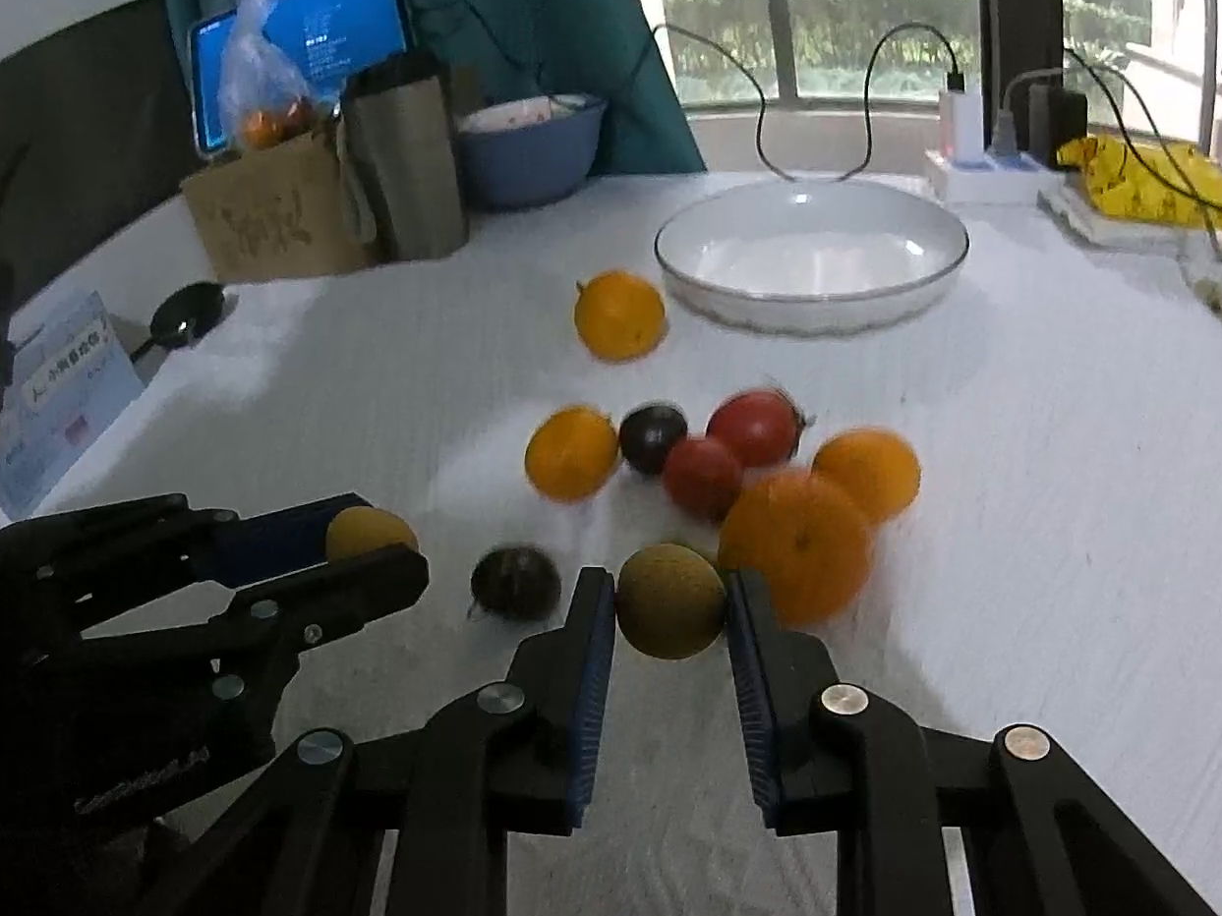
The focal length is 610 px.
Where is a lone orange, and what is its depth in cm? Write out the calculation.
Pixel: (620, 314)
Endpoints: (610, 270), (630, 360)
Size in the image = sqrt((630 - 610)**2 + (360 - 270)**2) = 92 px
Actual size ~ 4.4 cm
Depth = focal length * actual size / size in the image = 610 * 4.4 / 92 = 29.2 cm
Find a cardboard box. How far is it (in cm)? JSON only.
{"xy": [279, 209], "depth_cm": 43.3}
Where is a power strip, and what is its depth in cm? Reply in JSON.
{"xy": [987, 175], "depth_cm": 38.7}
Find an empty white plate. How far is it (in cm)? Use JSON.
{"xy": [812, 250], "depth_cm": 35.2}
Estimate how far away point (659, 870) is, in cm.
12.0
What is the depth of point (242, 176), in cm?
41.9
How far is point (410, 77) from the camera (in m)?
0.35
